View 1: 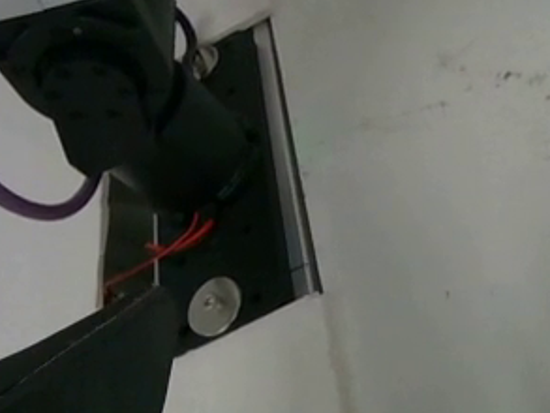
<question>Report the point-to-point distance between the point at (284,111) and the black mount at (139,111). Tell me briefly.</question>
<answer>Approximately 4.5 inches.</answer>
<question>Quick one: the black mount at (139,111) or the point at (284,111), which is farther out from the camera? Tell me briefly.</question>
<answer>I think the point at (284,111).</answer>
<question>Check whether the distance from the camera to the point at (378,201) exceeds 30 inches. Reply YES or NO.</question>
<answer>NO</answer>
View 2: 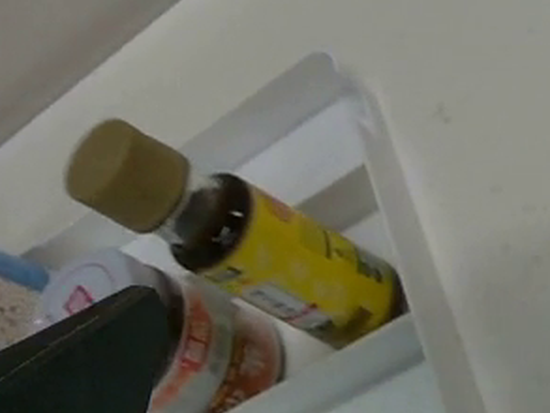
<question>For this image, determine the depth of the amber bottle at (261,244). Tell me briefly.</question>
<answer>About 10.1 inches from the camera.</answer>
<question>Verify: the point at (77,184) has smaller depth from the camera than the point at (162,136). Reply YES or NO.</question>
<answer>YES</answer>
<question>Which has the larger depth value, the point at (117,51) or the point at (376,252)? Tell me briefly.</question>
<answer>The point at (117,51) is the more distant one.</answer>
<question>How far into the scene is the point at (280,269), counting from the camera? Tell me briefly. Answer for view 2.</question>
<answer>10.5 inches, roughly.</answer>
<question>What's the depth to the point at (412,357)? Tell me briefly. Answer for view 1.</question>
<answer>11.4 inches.</answer>
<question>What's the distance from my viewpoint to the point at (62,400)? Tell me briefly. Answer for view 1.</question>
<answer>About 4.1 inches.</answer>
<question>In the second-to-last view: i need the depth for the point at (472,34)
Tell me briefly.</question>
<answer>The point at (472,34) sits about 14.1 inches away.</answer>
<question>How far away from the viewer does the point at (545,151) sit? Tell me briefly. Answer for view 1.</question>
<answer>I'd say 11.9 inches.</answer>
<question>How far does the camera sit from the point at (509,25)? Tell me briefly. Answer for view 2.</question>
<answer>It's roughly 13.8 inches from the lens.</answer>
